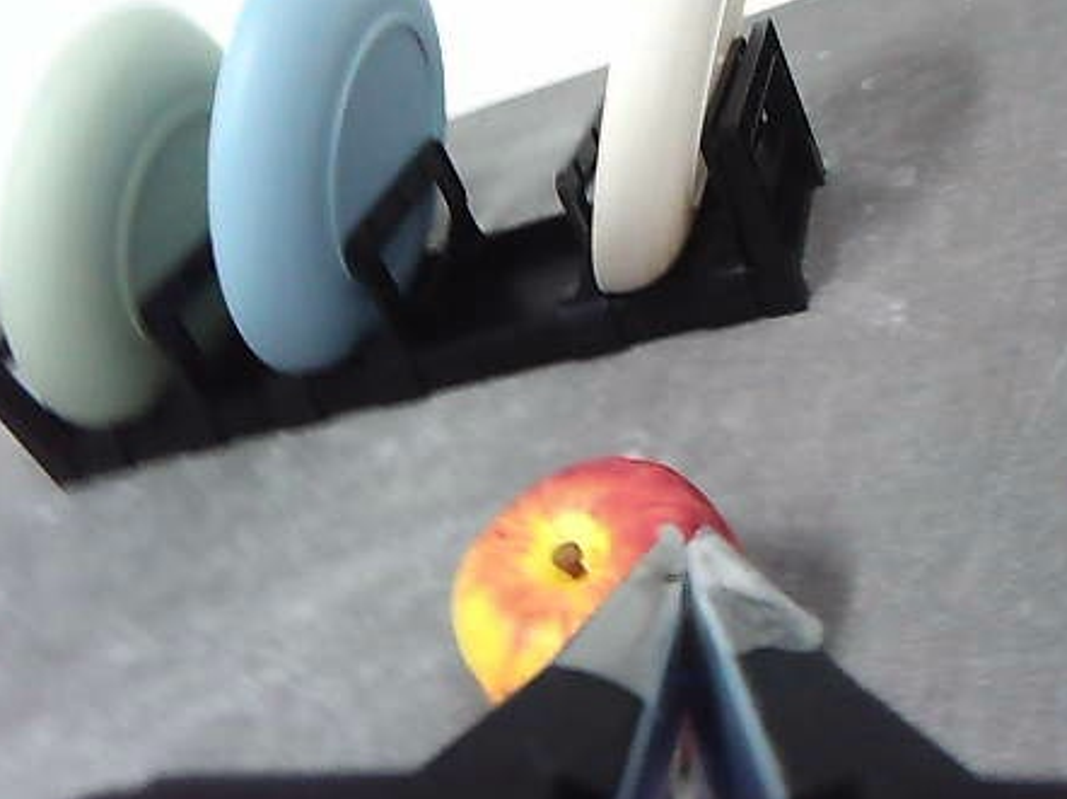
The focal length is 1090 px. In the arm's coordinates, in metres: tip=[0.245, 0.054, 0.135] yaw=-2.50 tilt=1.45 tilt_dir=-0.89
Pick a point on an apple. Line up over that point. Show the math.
Apple: at (546, 573)
Where the gripper would land: below the image
Offset right in the image: about -0.058 m
Offset up in the image: about 0.093 m
Image right, in the arm's axes = (cos(yaw), sin(yaw)) = (cos(-2.50), sin(-2.50)) = (-0.801, -0.598)
Image up, in the arm's axes = (-sin(yaw), cos(yaw)) = (0.598, -0.801)
Move = offset right * image right + offset up * image up = -0.058 * (-0.801, -0.598) + 0.093 * (0.598, -0.801) = (0.102, -0.040) m
Goal = tip + move = (0.245, 0.054) + (0.102, -0.040) = (0.347, 0.014) m
Distance to move = sqrt(0.102^2 + (-0.040)^2) = 0.110 m
Lined up before moving (within 0.02 m)? 0.110 >= 0.02, so no
